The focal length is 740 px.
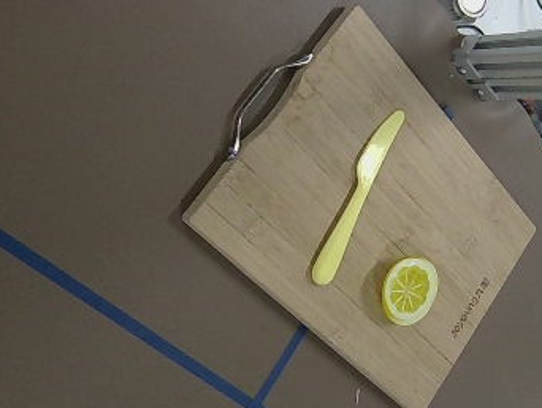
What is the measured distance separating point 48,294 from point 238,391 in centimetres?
18.6

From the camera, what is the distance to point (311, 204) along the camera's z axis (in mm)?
633

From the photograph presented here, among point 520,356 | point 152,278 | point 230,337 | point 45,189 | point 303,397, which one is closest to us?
point 45,189

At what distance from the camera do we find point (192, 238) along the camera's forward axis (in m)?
0.60

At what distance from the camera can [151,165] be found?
0.57m

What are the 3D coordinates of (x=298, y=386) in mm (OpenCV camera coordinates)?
(25, 164, 669)

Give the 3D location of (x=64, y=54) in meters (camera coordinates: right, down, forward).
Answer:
(-0.146, -0.106, 0.532)

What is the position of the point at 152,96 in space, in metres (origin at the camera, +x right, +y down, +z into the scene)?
(-0.090, -0.082, 0.568)

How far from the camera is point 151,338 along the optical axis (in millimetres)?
593

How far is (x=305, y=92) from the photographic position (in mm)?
617

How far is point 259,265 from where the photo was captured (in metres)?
0.62

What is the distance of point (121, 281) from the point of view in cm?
57.5

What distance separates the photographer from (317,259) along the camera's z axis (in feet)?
2.10

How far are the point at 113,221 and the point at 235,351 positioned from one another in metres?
0.16

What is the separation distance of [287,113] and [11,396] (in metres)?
0.30

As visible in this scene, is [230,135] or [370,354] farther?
[370,354]

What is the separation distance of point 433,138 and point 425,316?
174 mm

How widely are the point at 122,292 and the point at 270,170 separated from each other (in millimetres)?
151

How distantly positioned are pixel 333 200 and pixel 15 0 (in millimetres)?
297

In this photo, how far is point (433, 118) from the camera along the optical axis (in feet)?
2.26

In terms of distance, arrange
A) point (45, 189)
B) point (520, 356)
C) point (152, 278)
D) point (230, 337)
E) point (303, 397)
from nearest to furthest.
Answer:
point (45, 189) < point (152, 278) < point (230, 337) < point (303, 397) < point (520, 356)

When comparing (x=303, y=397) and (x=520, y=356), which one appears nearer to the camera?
(x=303, y=397)

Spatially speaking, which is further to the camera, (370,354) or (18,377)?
(370,354)
